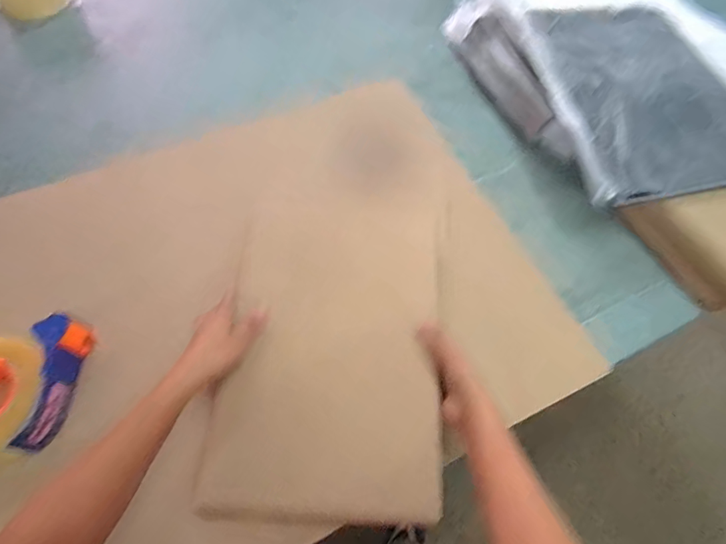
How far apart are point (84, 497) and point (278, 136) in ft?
1.664

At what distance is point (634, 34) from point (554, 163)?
0.239m

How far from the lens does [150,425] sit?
0.431m

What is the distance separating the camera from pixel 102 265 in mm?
657

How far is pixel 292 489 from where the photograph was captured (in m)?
0.484

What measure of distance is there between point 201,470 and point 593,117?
2.261 ft

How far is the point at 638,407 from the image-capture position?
54.03 inches

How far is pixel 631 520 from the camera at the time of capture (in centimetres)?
133.0

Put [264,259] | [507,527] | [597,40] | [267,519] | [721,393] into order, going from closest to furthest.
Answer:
[507,527] < [267,519] < [264,259] < [597,40] < [721,393]

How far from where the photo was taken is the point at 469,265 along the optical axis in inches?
23.33

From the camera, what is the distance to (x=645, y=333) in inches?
22.94

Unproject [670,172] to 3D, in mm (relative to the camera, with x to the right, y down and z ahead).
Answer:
(413, -133, 578)

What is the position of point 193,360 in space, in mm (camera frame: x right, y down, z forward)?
(-183, 97, 475)

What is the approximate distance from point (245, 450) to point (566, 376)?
0.405 metres

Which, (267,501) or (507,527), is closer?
(507,527)

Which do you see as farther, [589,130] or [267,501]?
[589,130]

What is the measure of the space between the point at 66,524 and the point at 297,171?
0.457 metres

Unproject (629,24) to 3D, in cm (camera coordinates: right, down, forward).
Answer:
(44.0, -40.9, 71.2)

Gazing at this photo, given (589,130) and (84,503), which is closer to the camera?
(84,503)

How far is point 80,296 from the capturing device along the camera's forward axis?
631 mm

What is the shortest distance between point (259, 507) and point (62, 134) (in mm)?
703

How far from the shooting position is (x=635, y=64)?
2.189 feet

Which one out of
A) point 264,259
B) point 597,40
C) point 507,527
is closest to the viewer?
point 507,527
